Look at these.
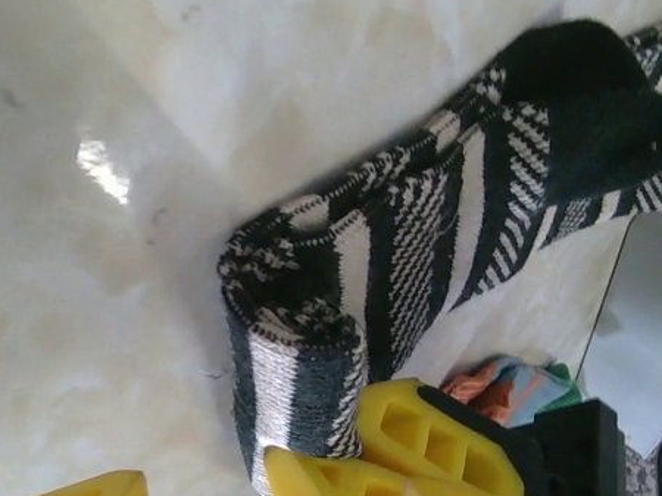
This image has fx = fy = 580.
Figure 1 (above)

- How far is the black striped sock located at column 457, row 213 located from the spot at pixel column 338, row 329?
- ~2.6 in
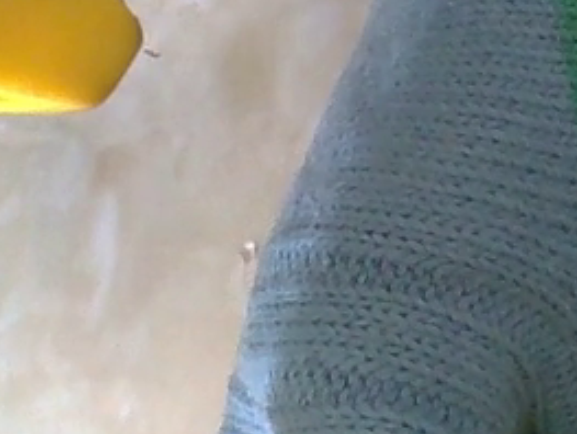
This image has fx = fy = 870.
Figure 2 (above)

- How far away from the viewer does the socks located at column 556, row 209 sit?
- ~3.1 in
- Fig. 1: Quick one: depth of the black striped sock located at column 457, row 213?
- ~6.5 in
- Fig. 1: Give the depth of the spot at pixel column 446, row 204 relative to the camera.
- ~6.3 in
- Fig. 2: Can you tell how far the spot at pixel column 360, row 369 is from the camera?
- ~3.0 in
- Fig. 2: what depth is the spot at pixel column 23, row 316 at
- ~7.4 in
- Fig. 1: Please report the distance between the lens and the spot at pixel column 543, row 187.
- ~7.0 in
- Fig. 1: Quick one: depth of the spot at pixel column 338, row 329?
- ~4.5 in
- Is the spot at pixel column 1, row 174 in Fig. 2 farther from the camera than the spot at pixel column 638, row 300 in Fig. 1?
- No
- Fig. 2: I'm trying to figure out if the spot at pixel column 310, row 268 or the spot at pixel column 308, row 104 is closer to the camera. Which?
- The spot at pixel column 310, row 268
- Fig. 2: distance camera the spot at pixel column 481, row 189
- ~3.1 in
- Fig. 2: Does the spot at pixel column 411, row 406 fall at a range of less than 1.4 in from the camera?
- No
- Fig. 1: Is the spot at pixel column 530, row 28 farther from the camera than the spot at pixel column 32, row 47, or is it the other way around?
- The spot at pixel column 530, row 28
